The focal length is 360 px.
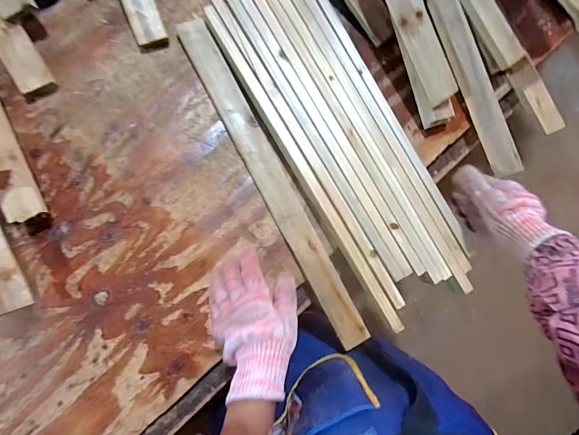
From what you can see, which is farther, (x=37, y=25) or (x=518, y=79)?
(x=518, y=79)

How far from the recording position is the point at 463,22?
0.528 meters

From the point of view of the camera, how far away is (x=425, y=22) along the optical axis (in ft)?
1.578

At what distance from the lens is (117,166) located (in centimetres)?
48.2

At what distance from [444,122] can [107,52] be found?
18.98 inches

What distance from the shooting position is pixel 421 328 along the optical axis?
125.5cm

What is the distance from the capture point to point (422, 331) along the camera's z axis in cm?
125.4

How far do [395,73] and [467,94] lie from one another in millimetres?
112

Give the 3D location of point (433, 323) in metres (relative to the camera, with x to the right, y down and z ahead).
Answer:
(0.497, 0.367, 1.261)

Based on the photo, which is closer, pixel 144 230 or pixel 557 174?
pixel 144 230

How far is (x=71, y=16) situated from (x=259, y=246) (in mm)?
402

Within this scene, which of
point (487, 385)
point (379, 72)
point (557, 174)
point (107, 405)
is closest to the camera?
point (107, 405)

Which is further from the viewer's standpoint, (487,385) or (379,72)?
(487,385)

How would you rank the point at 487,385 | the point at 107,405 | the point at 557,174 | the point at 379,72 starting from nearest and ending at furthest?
the point at 107,405
the point at 379,72
the point at 487,385
the point at 557,174

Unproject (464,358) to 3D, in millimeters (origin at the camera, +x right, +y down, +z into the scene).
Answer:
(616, 497, 1284)

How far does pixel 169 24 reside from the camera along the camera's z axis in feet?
1.665

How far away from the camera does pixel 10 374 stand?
1.454ft

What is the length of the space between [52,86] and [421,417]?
586mm

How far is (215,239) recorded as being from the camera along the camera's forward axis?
0.493 metres

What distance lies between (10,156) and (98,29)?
20.8cm

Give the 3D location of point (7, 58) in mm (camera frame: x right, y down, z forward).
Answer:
(-346, -195, 447)

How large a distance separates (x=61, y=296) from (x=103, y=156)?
0.605 feet

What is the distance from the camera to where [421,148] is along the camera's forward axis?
0.552m
